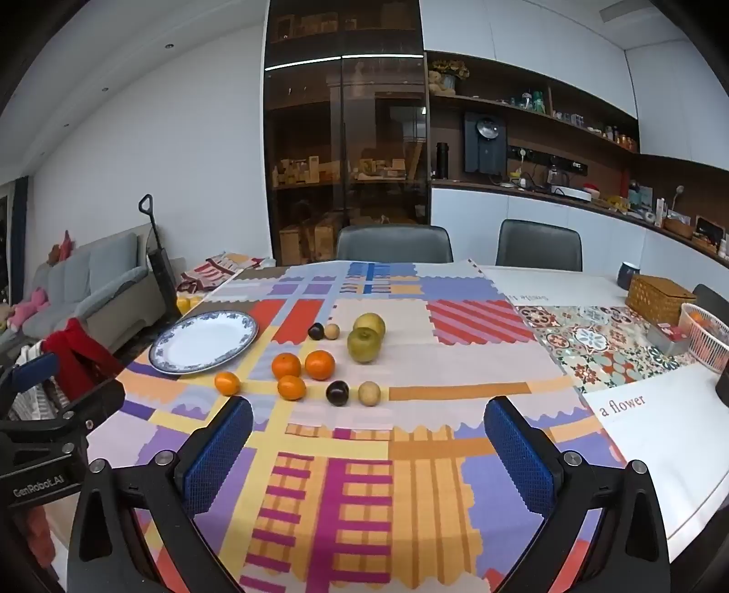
**Question:** How far does the camera sit from the blue-rimmed white plate located at (205, 341) (m)?
**Answer:** about 0.45 m

**Question:** What's the range from the camera to point (503, 264) (m)?
**Answer:** about 0.96 m

**Question:** Point (207, 292) closer than 3 m to the lens?
**Answer:** yes

**Question:** depth from camera for point (456, 111)
In m, please.
**Answer:** about 1.32 m

**Question:** Not the pixel distance, the real one: how far is the blue-rimmed white plate located at (205, 341) from point (456, 111) (m)?
**Answer:** about 1.76 m

